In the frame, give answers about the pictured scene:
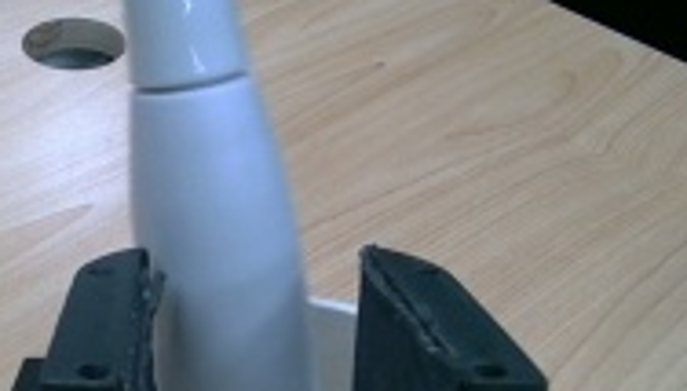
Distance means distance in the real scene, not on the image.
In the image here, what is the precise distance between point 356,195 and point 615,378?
0.111m

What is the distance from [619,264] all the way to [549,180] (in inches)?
1.94

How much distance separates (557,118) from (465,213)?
0.306ft

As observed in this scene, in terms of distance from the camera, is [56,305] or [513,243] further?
[513,243]

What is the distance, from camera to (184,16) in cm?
9.8

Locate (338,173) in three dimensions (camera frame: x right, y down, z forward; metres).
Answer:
(-0.004, -0.009, 0.330)

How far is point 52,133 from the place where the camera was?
31.5 cm

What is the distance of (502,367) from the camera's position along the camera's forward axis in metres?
0.079

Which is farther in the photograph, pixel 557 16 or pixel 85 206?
pixel 557 16

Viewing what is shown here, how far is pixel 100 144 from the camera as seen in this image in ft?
1.034

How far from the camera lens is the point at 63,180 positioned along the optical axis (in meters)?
0.294

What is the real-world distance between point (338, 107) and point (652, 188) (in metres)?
0.133

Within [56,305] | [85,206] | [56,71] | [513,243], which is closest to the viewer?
[56,305]

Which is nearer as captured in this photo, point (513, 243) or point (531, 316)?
point (531, 316)

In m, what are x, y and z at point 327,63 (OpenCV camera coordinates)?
(-0.010, -0.063, 0.395)

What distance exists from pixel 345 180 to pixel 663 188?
0.439ft

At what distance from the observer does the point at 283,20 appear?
422 mm

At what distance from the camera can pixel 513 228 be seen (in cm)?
32.4

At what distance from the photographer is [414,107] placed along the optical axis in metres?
0.378

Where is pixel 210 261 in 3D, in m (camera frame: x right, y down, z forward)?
(-0.016, 0.008, 0.096)

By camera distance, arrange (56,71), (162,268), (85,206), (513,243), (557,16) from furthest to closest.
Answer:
(557,16), (56,71), (513,243), (85,206), (162,268)

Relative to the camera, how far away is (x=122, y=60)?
36.6cm

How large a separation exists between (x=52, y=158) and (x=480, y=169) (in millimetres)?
175
